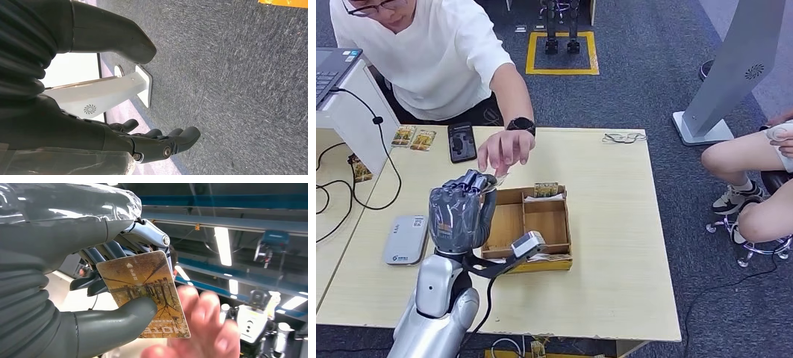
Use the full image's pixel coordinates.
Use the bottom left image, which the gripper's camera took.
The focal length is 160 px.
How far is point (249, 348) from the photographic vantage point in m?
1.649

